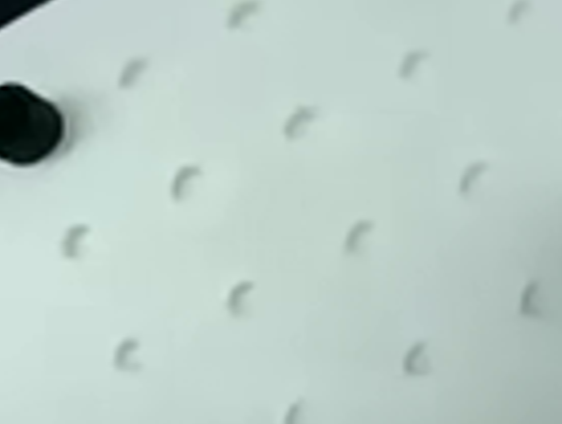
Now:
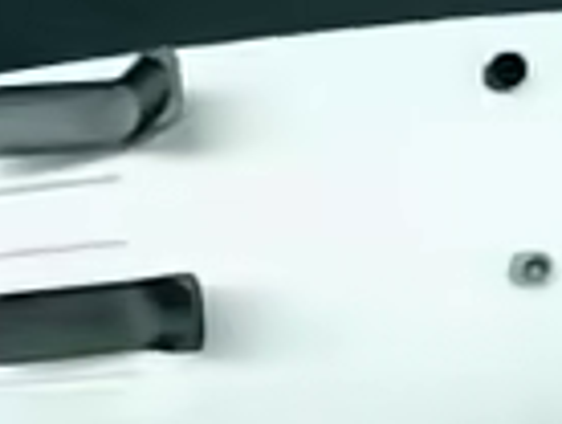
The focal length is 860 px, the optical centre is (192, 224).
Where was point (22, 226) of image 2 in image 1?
out of view
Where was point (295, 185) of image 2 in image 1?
out of view
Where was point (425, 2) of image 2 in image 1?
out of view
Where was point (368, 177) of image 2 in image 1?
out of view
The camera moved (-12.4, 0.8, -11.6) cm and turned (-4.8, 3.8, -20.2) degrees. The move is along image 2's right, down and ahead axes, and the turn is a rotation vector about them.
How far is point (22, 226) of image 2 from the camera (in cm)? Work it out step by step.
Match in image 1: out of view, so can't triangulate
Estimated depth ≈ 26.7 cm
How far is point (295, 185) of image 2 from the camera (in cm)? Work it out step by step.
Match in image 1: out of view, so can't triangulate
Estimated depth ≈ 25.9 cm
